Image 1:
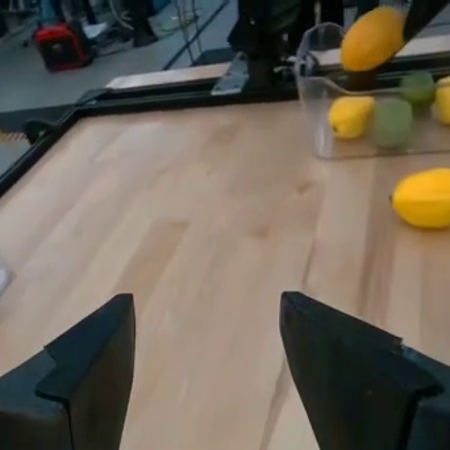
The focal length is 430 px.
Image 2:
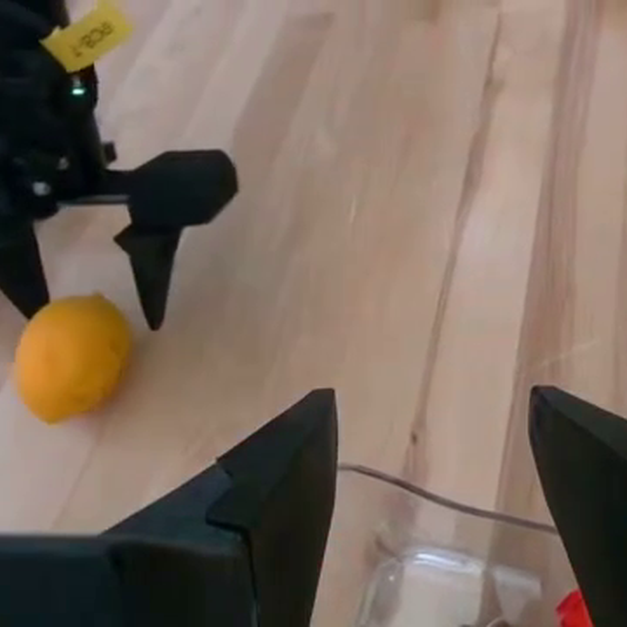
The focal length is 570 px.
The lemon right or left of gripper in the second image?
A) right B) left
B

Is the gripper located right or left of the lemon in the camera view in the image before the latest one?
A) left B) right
A

